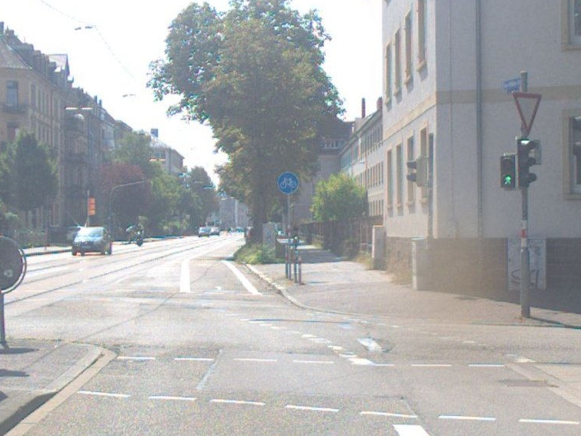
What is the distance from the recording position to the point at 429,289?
26.9 metres

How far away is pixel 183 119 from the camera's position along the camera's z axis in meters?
69.7

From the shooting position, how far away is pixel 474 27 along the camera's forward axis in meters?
26.8

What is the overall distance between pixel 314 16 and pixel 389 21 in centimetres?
3010

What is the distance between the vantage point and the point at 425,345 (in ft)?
54.7

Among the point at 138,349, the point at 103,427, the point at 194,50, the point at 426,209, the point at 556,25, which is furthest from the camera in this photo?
the point at 194,50

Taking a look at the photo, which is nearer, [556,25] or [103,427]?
[103,427]

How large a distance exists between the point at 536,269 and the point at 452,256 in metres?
1.87

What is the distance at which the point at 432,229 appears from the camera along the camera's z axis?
89.9ft

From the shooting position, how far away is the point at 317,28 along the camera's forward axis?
2635 inches

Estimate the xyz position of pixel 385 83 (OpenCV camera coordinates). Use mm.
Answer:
(2901, -3902, 37812)

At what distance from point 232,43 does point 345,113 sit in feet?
42.9

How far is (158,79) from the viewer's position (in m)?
64.5

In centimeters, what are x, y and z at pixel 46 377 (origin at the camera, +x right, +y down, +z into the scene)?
(-243, 152, 1241)

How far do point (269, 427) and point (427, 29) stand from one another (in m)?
19.5

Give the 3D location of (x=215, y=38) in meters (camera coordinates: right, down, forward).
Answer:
(-3.83, -8.78, 63.67)

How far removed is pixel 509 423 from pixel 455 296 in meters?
14.8

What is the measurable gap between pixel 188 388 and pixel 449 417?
2.82m

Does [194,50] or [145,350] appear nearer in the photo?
[145,350]

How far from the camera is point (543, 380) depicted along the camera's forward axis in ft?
42.8

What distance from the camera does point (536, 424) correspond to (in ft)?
33.6

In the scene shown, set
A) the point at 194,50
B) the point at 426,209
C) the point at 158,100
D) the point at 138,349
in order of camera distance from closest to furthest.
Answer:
1. the point at 138,349
2. the point at 426,209
3. the point at 158,100
4. the point at 194,50
